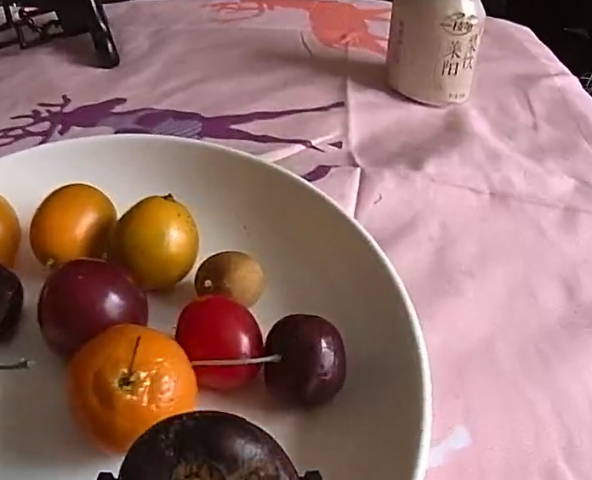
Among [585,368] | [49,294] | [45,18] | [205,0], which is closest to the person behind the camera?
[49,294]

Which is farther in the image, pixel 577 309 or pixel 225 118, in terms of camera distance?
pixel 225 118

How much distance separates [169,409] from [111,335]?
0.029 metres

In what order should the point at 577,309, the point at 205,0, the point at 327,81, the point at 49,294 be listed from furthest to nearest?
1. the point at 205,0
2. the point at 327,81
3. the point at 577,309
4. the point at 49,294

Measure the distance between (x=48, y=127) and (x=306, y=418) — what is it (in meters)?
0.262

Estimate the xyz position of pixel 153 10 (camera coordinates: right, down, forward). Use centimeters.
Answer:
(-13.9, -25.3, 51.1)

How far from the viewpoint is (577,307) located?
0.723 ft

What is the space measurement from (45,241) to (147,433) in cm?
12.0

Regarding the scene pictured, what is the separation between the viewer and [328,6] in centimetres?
52.2

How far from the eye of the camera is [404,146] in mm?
304

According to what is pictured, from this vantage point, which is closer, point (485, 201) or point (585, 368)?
point (585, 368)

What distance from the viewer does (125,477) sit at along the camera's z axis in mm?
98

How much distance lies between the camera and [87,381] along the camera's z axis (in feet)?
0.450

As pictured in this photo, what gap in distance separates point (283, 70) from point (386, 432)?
0.306 m

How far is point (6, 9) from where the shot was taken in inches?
15.60

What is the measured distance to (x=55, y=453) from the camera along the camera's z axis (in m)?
0.153

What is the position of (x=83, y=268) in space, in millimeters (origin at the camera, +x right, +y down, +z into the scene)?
(-72, 8, 168)

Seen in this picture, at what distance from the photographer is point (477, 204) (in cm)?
26.5

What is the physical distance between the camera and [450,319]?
21.2cm

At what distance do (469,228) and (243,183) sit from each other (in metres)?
0.113

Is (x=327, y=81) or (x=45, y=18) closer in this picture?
(x=327, y=81)

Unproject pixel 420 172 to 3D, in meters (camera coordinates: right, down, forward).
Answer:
(0.066, -0.037, 0.270)

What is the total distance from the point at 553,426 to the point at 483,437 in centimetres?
3.2
